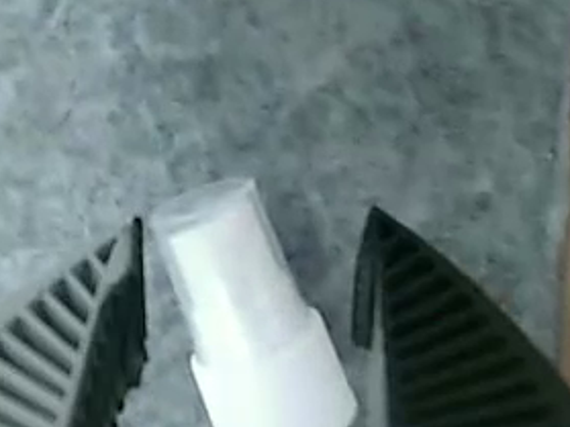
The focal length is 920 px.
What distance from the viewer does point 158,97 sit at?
141mm

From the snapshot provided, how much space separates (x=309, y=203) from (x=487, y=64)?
0.117 feet

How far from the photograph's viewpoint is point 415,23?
5.65 inches

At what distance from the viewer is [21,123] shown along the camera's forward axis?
13.9cm

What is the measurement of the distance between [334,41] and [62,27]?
4.2 cm

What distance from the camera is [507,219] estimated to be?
0.500 feet

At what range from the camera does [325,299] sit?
15.3cm

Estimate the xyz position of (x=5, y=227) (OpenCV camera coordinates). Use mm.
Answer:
(-44, 2, 142)

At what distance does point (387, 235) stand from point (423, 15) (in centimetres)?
3.7

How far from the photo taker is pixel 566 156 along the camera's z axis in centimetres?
15.1

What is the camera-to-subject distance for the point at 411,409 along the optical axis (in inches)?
3.88

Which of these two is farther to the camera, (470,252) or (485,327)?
(470,252)

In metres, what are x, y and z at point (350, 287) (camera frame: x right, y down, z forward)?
(0.011, 0.012, 0.153)

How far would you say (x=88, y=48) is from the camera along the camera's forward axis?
13.7 cm

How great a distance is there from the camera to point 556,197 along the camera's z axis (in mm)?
152

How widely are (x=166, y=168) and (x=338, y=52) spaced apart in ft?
0.106

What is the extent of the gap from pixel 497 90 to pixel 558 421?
0.214 ft

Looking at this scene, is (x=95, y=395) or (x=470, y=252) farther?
(x=470, y=252)

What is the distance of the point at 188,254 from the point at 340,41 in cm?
4.3

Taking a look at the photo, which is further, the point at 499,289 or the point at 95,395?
the point at 499,289

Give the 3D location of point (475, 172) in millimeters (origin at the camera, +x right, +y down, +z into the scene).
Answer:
(31, -7, 150)
